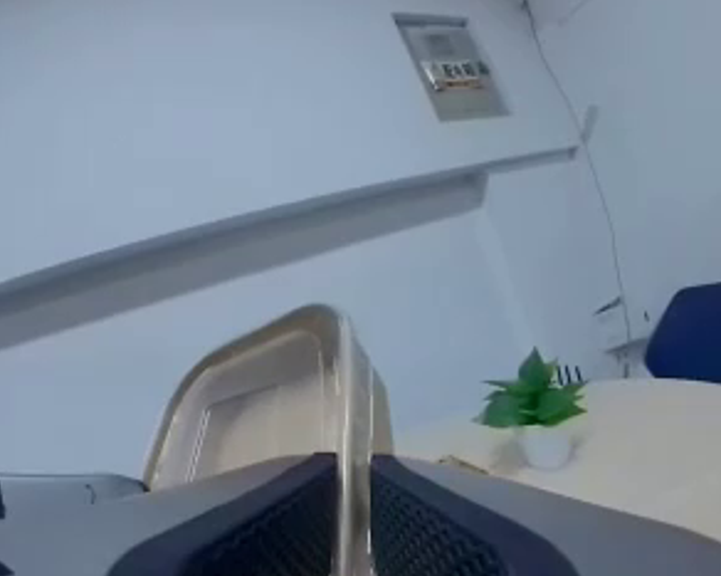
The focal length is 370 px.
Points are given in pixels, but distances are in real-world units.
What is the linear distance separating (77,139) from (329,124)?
30.00 inches

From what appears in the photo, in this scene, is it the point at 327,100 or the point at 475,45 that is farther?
the point at 475,45

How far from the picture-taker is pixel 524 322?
1.503 m

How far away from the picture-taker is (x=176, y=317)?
1035mm

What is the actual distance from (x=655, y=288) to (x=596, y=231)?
1.317 feet

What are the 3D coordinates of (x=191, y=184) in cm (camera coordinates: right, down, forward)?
(-47.3, -28.5, 96.3)

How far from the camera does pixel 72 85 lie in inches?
33.62

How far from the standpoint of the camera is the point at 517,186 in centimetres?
150.2

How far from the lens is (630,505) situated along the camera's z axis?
15.60 inches

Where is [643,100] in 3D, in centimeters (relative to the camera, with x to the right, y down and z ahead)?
(124.9, -81.3, 128.6)

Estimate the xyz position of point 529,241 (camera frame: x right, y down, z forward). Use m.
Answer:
(0.721, -0.195, 1.494)

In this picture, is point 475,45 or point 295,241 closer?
point 295,241

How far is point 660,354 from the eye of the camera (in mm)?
902

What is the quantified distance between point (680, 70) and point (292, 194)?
1632 mm

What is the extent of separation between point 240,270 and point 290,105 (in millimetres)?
551

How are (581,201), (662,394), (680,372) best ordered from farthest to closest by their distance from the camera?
1. (581,201)
2. (680,372)
3. (662,394)

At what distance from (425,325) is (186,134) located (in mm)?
1008

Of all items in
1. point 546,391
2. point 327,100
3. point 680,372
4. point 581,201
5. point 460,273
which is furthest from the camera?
point 581,201

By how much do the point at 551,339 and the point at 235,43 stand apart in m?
1.660

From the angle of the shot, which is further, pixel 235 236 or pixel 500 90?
pixel 500 90

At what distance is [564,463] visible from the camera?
55.0 centimetres

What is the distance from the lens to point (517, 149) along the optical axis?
1438mm

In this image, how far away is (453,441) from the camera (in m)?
0.805
